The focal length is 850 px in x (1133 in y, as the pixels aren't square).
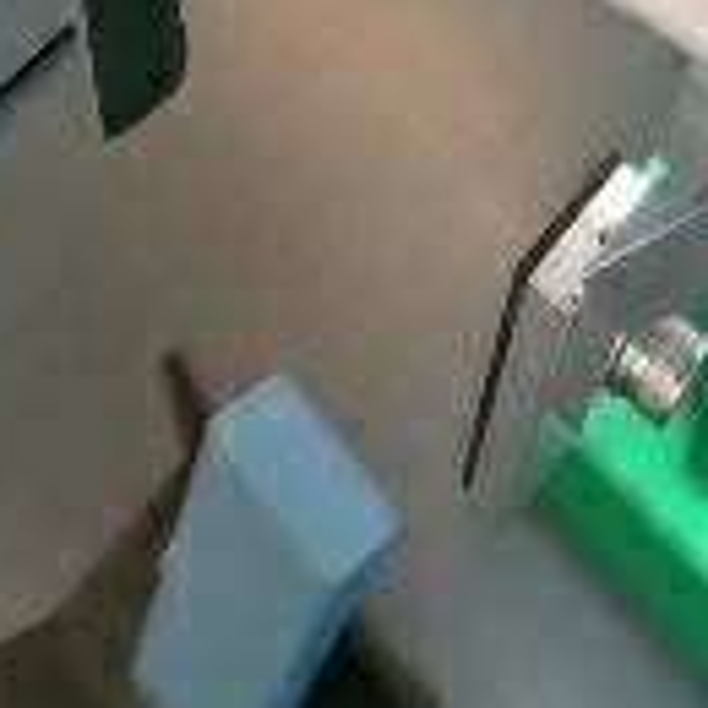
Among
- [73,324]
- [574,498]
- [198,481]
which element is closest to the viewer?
[198,481]

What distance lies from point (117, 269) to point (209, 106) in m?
0.08

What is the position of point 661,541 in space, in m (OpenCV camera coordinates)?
(0.103, 0.048, 0.297)

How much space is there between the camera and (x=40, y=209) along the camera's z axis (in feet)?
1.23

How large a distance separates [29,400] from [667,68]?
0.31 m

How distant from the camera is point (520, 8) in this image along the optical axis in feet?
1.40

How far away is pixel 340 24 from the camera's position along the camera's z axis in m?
0.42

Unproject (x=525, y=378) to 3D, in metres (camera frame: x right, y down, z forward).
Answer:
(0.024, 0.003, 0.124)

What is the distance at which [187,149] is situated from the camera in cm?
38.9

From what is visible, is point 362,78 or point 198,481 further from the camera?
point 362,78

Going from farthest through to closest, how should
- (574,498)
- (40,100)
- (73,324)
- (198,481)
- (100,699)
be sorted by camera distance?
(40,100) → (73,324) → (574,498) → (100,699) → (198,481)

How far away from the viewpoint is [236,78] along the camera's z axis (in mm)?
403

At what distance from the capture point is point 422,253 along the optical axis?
0.38m

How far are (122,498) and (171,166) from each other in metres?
0.12

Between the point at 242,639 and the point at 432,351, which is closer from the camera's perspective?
the point at 242,639

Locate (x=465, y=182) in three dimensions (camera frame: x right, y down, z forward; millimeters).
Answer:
(49, -57, 391)

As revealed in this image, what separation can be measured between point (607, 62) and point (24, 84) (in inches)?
10.83

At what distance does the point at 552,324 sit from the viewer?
0.12m

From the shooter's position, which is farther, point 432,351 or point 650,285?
point 432,351

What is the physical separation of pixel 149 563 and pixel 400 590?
0.10m

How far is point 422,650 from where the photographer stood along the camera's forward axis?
1.055 ft

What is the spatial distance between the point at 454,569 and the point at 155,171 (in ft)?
0.61

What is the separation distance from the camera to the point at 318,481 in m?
0.23
